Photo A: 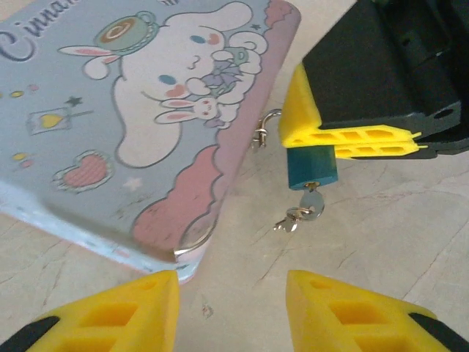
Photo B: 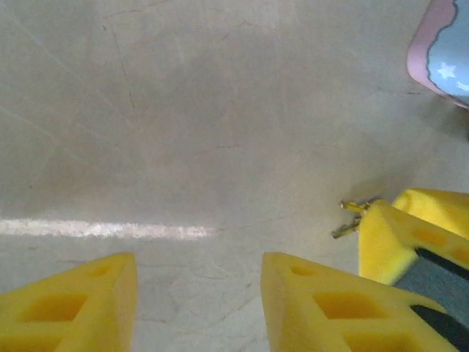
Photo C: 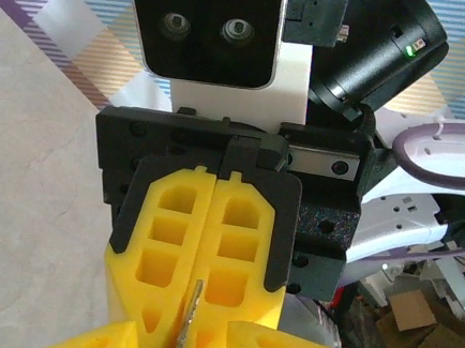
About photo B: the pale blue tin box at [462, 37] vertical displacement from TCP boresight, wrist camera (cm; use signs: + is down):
-5.0
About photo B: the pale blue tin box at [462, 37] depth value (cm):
12.5
